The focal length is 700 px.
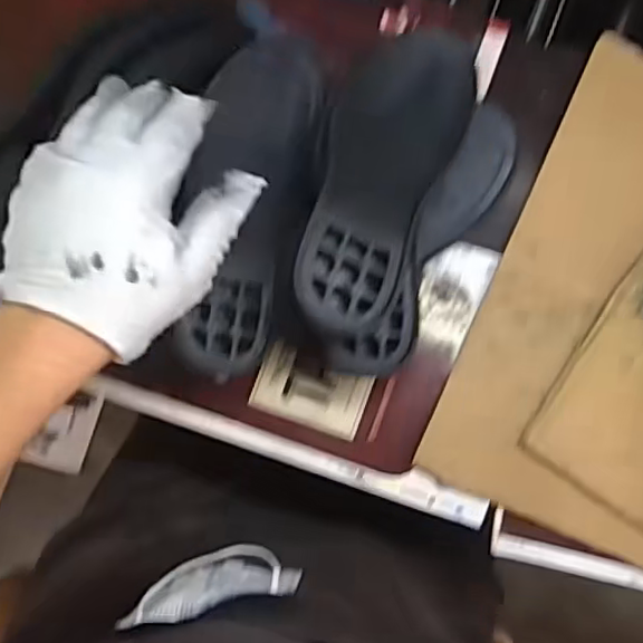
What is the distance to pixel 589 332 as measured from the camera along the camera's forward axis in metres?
0.44

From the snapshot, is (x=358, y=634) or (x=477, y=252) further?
(x=477, y=252)

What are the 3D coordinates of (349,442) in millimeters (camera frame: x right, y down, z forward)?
(20, 80, 455)

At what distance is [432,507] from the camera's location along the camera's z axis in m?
0.44

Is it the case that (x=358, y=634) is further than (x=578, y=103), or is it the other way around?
(x=578, y=103)

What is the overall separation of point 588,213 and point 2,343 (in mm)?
350

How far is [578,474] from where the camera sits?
1.426ft

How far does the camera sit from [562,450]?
1.417ft

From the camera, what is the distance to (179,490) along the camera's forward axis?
0.54 metres

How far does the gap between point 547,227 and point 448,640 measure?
11.39 inches

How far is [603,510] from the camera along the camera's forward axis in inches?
17.01

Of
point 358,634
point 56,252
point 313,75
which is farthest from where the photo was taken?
point 313,75

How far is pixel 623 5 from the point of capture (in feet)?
1.79

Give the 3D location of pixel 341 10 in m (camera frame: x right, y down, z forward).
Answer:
(0.017, -0.208, 0.502)

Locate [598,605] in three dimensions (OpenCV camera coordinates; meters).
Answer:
(0.453, 0.464, 1.053)

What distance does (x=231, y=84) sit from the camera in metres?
0.44

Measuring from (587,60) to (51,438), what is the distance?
106.5 centimetres

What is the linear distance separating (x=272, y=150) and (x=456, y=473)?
0.23 meters

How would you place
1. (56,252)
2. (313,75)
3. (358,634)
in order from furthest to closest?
(313,75) → (358,634) → (56,252)

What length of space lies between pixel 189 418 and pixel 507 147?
0.27 metres

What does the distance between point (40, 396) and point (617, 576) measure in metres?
0.37

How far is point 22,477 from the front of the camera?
3.722ft
